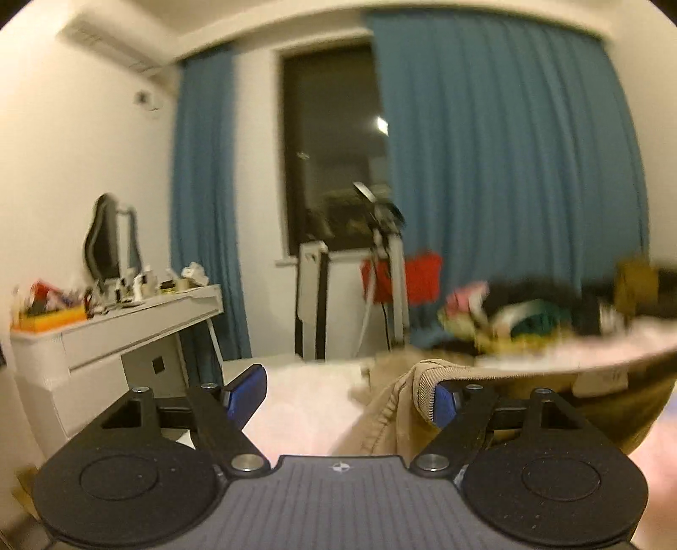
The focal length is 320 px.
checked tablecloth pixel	not in the image
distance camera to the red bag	4.2 ft
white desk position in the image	[127, 330]
